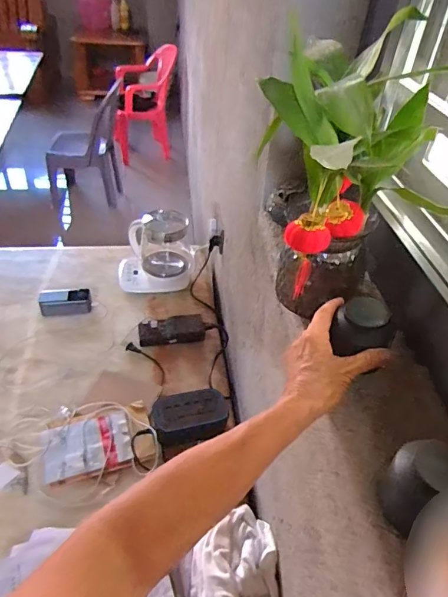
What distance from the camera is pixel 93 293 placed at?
49.62 inches

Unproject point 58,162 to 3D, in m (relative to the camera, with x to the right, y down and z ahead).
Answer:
(-0.865, -0.711, 2.314)

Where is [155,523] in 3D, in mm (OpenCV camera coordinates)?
(-45, 147, 291)

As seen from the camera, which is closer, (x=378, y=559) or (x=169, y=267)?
(x=378, y=559)

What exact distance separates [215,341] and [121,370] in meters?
0.247

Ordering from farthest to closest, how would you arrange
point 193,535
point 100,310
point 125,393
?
point 100,310 → point 125,393 → point 193,535

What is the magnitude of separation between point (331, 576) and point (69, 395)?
71.7 cm

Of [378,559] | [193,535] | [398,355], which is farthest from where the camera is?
[398,355]

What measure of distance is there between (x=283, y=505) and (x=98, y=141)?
211.1 centimetres

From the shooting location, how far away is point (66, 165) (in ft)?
7.757

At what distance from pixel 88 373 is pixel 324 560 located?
0.709m

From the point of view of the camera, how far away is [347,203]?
1.521 ft

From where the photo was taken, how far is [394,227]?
48.7 centimetres

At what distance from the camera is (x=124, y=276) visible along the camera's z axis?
1.295 metres

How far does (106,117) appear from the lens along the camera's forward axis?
2.243 meters

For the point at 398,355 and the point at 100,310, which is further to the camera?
the point at 100,310

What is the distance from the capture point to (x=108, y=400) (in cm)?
100.4

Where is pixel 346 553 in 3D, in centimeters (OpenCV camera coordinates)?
(11.6, 24.1, 41.9)

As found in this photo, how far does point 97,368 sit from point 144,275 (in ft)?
1.106

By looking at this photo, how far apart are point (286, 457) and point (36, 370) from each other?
680mm

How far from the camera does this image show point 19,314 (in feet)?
3.828

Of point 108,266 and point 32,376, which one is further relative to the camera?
point 108,266

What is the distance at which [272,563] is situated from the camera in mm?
691
